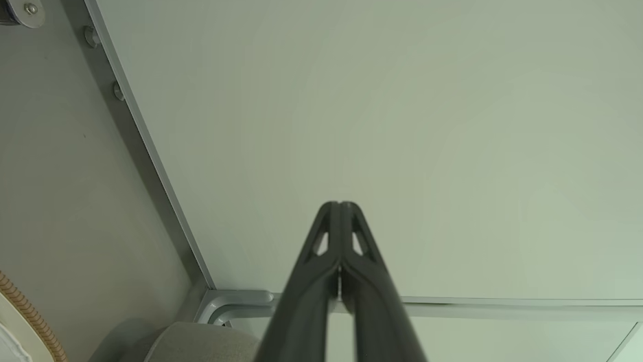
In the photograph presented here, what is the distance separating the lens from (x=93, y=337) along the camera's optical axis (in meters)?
0.586

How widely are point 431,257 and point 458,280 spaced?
0.102 metres

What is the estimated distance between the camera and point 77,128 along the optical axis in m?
0.575

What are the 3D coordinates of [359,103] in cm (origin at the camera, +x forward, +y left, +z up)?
(56.7, -6.5, 13.1)

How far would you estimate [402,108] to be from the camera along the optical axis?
56.3 centimetres

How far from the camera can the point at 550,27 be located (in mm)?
462

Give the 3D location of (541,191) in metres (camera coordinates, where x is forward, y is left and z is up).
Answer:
(0.610, -0.414, -0.020)

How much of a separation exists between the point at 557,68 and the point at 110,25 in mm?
700

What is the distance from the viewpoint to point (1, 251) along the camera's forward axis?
443mm

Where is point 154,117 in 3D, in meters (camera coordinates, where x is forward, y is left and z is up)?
(0.625, 0.308, 0.117)

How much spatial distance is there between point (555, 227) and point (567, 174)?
0.129 meters

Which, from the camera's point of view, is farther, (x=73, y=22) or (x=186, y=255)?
(x=186, y=255)

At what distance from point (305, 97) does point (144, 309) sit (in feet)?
1.893

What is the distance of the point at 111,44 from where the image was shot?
55.9cm

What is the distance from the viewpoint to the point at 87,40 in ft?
1.959

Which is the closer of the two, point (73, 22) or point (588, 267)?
point (73, 22)

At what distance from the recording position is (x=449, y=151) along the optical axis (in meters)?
0.594

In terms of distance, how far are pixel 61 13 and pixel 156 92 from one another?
0.188 m

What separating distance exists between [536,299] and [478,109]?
536mm

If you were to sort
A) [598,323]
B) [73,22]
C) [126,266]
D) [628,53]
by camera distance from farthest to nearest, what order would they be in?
[598,323]
[126,266]
[73,22]
[628,53]

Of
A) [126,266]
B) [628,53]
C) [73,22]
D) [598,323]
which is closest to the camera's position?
[628,53]

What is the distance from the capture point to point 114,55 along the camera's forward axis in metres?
0.568

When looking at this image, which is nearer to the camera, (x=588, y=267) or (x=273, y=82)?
(x=273, y=82)
